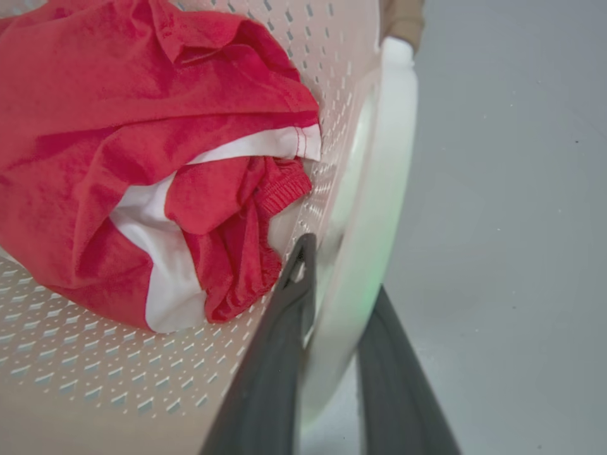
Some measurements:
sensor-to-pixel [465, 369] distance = 278 mm.
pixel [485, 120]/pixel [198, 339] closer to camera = Pixel [198, 339].
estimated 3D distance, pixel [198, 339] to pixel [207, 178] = 95 mm.
